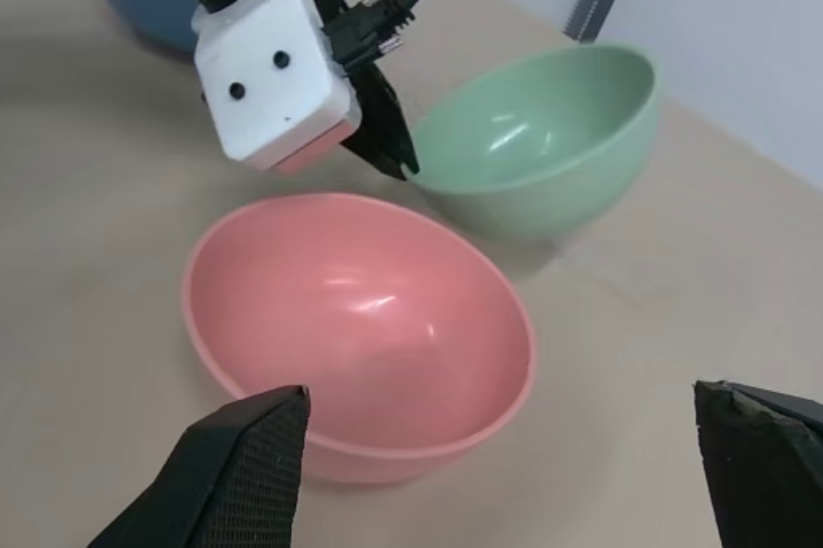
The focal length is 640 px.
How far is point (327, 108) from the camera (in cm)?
21.4
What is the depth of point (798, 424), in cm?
7.4
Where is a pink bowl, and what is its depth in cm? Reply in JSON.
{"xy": [345, 295], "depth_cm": 29.5}
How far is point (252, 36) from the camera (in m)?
0.220
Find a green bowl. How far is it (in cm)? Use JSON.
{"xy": [535, 149], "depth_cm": 37.7}
